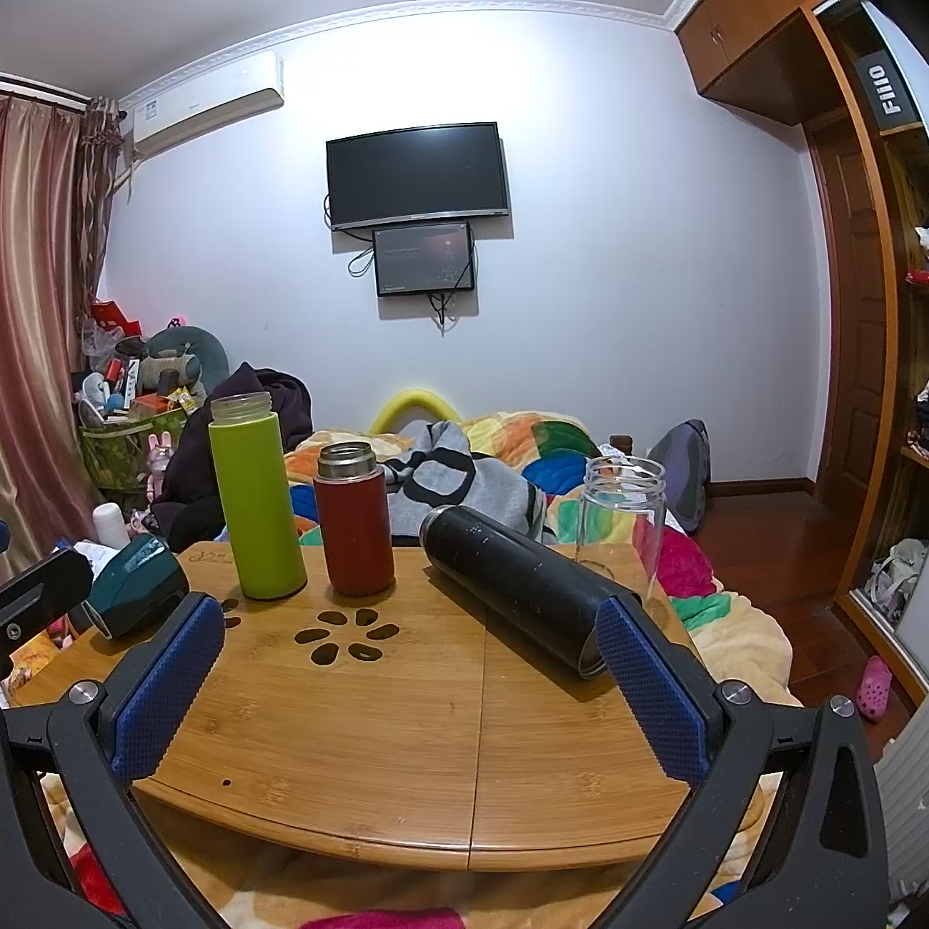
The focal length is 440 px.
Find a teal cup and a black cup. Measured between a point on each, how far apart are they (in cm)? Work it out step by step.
Teal cup: at (138, 587), depth ≈ 31.7 cm
Black cup: at (517, 594), depth ≈ 28.8 cm
Offset in the image plane ≈ 30.4 cm
Depth offset = 31.7 - 28.8 = 2.9 cm
Distance = √(offset in the image plane² + depth offset²) = √(30.4² + 2.9²) = 30.5 cm
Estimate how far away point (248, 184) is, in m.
1.683
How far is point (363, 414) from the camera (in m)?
2.012
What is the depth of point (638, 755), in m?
0.186
